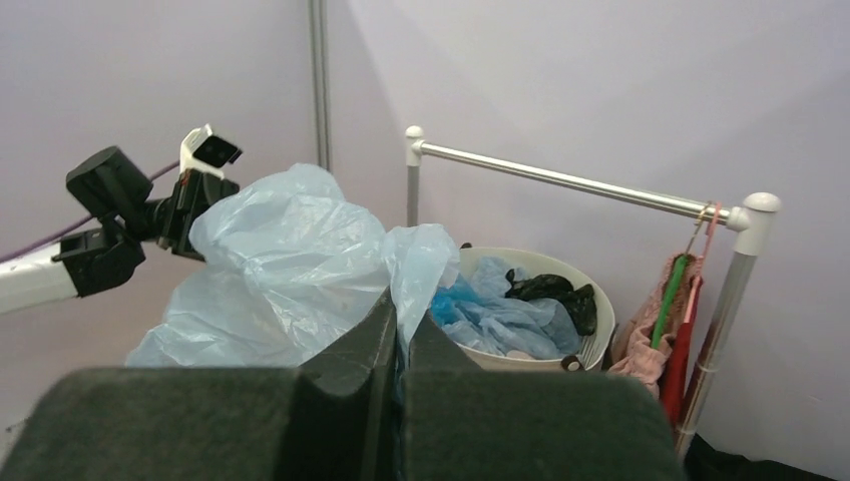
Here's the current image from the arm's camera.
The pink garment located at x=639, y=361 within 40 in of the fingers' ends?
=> Yes.
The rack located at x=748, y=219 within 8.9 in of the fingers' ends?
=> No.
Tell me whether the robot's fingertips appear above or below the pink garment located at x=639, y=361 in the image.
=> Above.
